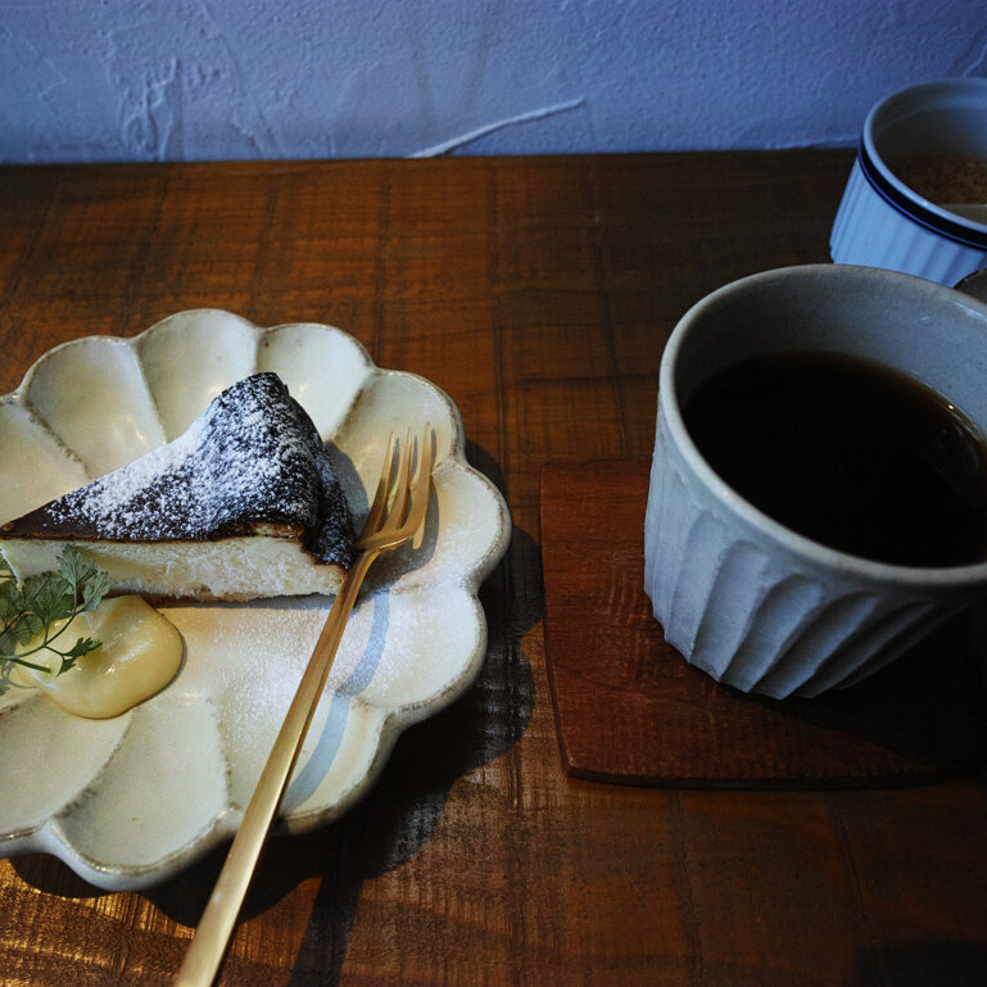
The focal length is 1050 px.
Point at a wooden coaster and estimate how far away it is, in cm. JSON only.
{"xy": [697, 712], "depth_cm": 24.1}
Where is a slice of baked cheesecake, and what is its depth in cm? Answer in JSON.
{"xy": [208, 507], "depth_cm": 27.0}
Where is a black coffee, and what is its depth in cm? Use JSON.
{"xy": [851, 456], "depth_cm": 23.2}
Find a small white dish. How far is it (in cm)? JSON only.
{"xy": [229, 651], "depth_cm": 27.0}
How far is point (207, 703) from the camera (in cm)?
25.7
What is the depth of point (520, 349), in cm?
34.1
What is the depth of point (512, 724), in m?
0.257
